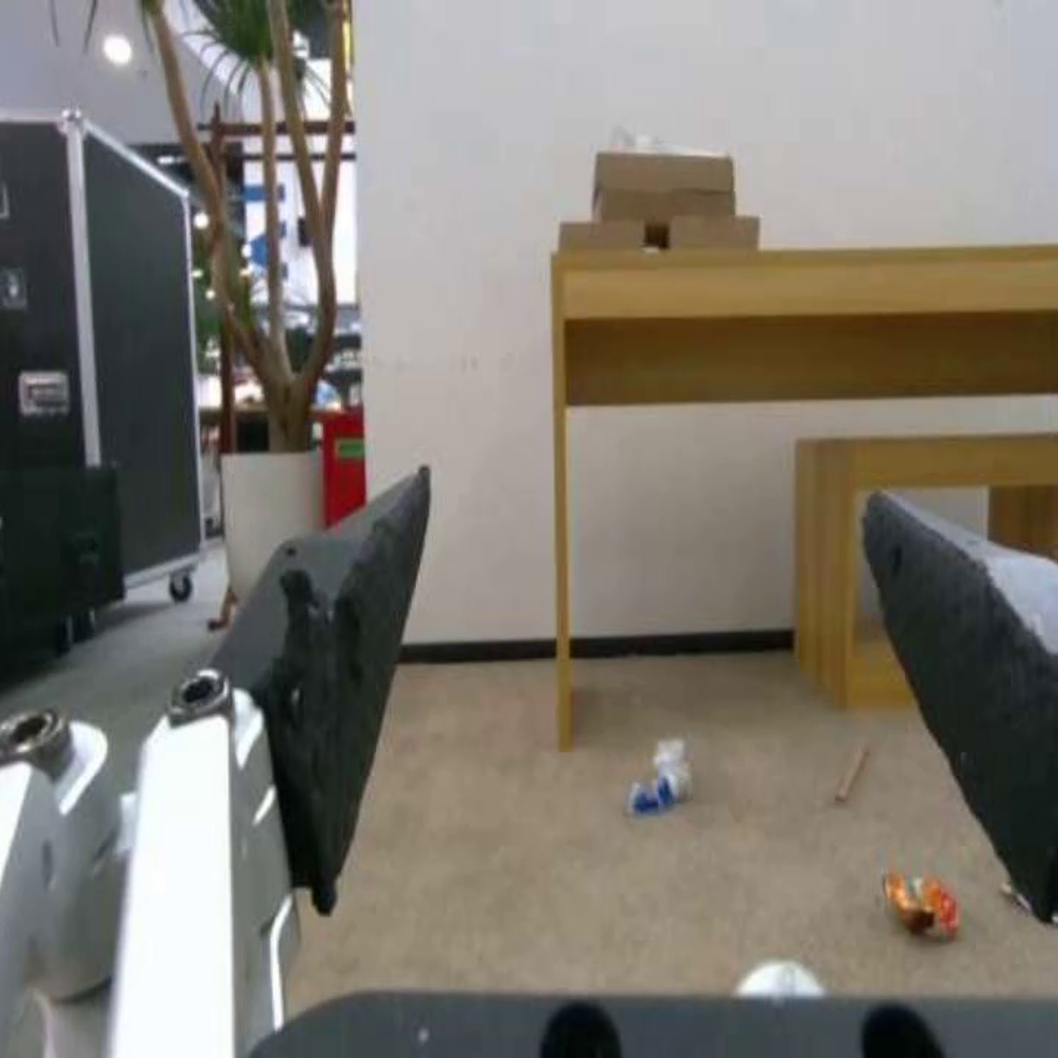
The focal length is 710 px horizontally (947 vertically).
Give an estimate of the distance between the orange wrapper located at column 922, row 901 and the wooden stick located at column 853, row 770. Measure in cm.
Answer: 42.1 centimeters
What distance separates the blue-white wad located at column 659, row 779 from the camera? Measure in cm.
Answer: 122.9 centimeters
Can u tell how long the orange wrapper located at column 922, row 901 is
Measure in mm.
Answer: 90 millimeters
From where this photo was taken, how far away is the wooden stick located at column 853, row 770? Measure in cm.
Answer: 130.8 centimeters
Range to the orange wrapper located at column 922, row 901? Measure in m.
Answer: 0.892 meters
